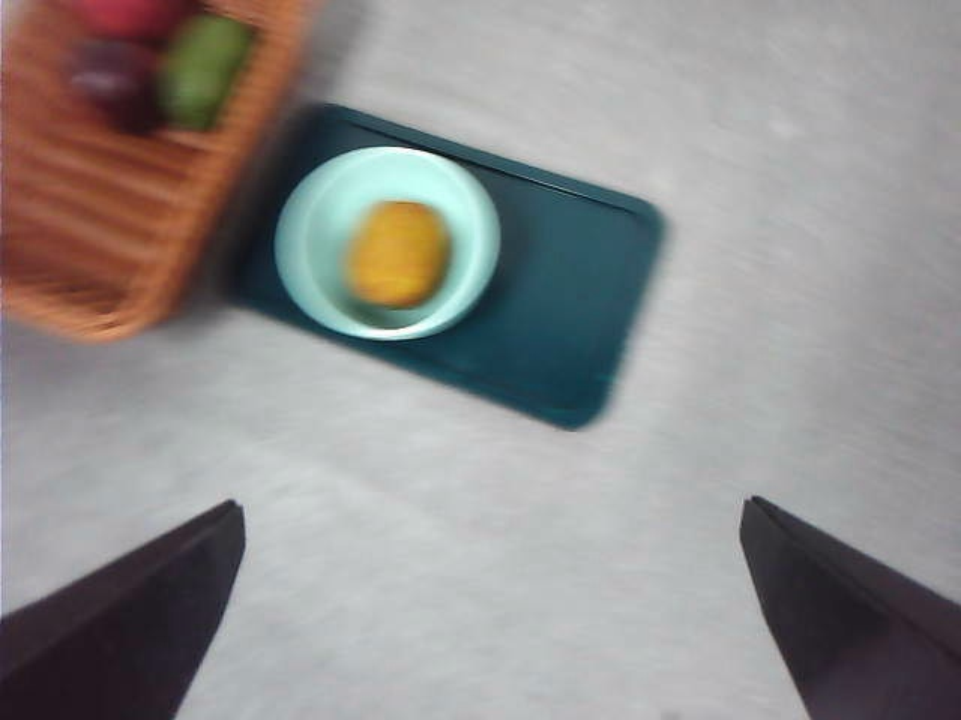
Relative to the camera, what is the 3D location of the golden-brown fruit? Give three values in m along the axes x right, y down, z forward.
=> (-0.054, -0.062, 0.398)
